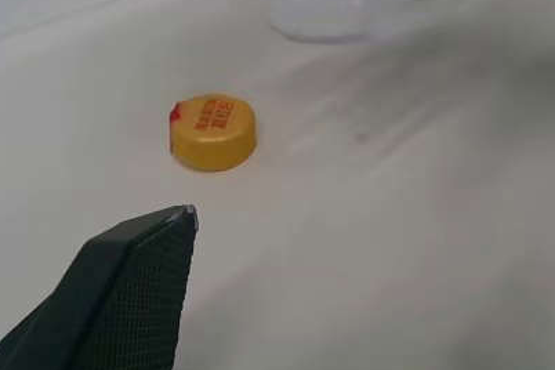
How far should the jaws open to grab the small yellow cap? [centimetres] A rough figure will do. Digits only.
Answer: 3
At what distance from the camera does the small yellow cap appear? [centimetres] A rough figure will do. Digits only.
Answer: 19
